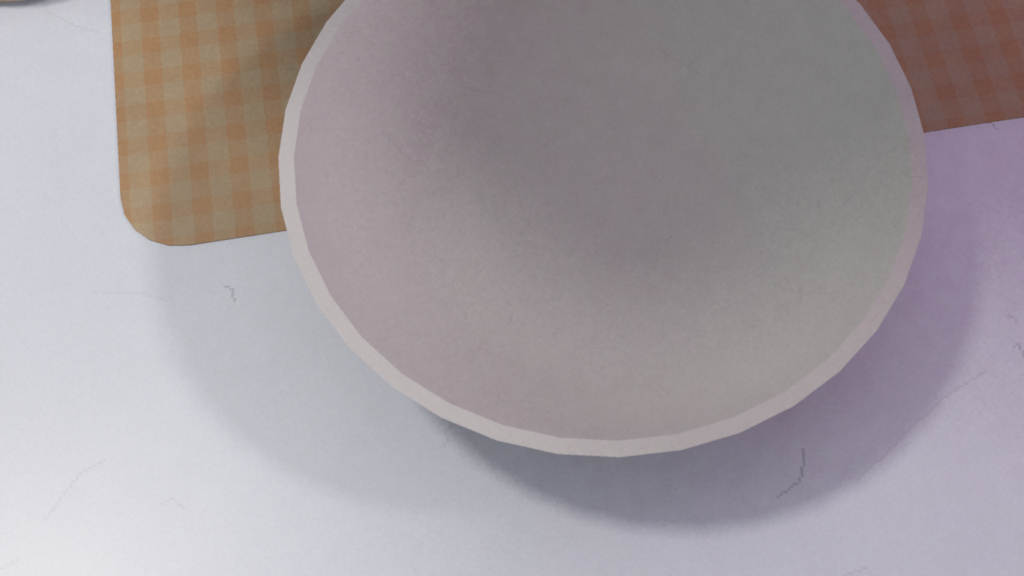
Operator: How much distance separates the camera from the point at <402, 68>? No need to be exact.
Robot: 0.29 metres
Operator: How far into the scene is the point at <839, 215>, counting from the camera? No need to be exact.
Robot: 0.28 metres
Operator: what depth is the bowl at <603, 207> at
No need to be exact.
Robot: 0.29 metres
Operator: Depth of the point at <45, 264> from the viewer? No need to be exact.
Robot: 0.29 metres
